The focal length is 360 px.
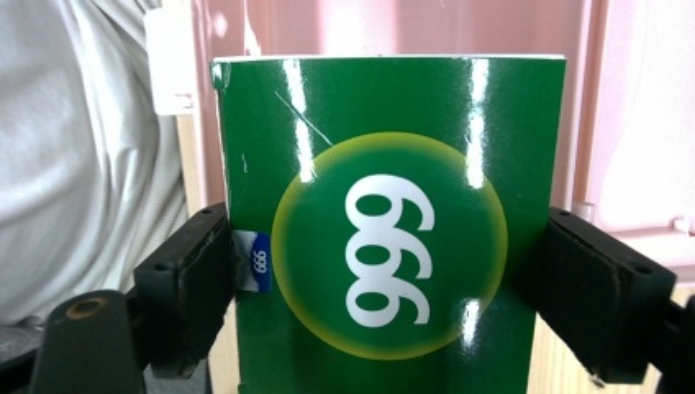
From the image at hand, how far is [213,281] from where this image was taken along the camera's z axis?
70 millimetres

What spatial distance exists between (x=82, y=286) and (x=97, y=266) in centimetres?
2.4

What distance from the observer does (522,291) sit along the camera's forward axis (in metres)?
0.074

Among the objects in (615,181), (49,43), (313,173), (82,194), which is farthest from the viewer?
(82,194)

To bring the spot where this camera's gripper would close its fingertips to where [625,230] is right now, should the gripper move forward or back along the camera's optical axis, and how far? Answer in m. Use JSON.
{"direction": "forward", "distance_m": 0.074}

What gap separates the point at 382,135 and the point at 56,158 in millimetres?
316

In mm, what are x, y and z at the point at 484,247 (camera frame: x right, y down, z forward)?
(27, 10, 70)

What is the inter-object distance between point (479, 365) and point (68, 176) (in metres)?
0.330

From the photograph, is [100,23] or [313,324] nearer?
[313,324]

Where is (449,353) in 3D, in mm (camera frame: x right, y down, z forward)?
(22, 34, 76)

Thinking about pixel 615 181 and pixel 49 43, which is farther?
pixel 49 43

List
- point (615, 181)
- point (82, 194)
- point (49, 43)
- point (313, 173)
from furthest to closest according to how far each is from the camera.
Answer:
1. point (82, 194)
2. point (49, 43)
3. point (615, 181)
4. point (313, 173)

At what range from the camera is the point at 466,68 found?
0.206 ft

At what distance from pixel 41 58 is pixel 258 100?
0.305m

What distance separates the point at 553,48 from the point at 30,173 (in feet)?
1.172

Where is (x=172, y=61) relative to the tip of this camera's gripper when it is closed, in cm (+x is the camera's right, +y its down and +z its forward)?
(-9.1, -7.0, 5.5)

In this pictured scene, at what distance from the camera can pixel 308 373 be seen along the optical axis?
0.078 meters

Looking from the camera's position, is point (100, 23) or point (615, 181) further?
point (100, 23)

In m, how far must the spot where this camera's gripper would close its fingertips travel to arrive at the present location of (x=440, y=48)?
0.106

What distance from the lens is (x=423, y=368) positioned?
7.7cm

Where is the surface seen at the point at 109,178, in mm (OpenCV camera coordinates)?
(-206, -16, 306)

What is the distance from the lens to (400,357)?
0.076 m

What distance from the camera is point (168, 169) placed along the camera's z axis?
13.48 inches

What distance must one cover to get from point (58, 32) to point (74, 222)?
15.1cm

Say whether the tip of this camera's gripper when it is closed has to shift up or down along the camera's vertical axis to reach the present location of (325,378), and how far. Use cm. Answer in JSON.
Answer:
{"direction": "down", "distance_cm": 3.4}

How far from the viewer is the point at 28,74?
26.3 cm

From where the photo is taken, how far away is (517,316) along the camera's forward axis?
0.248 feet
